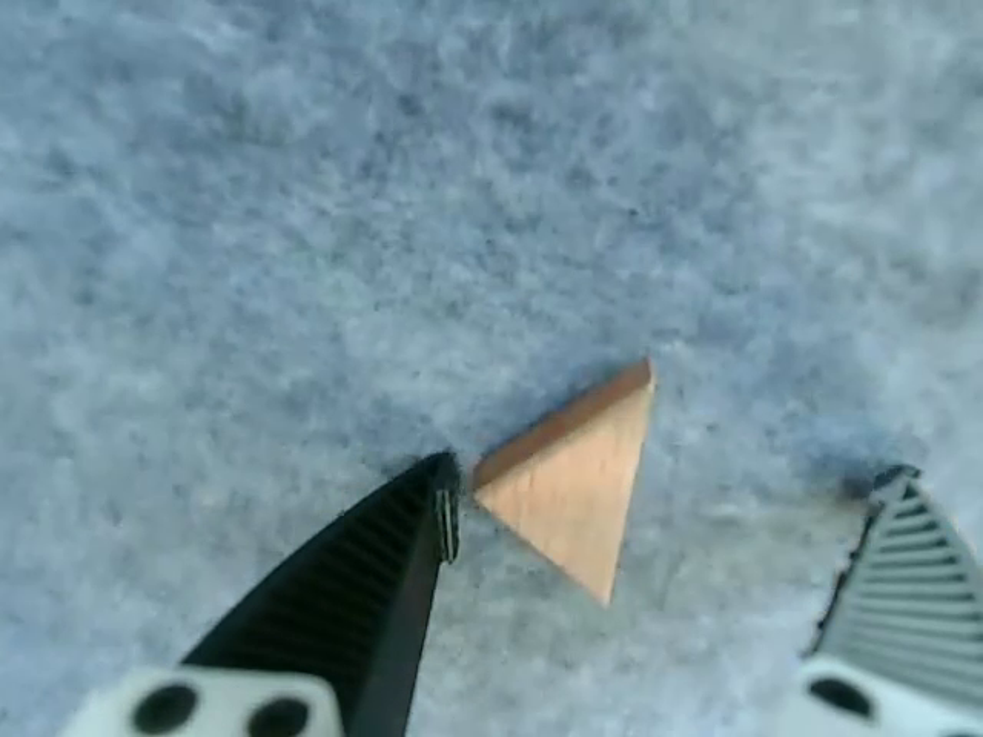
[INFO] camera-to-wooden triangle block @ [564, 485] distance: 11.0 centimetres
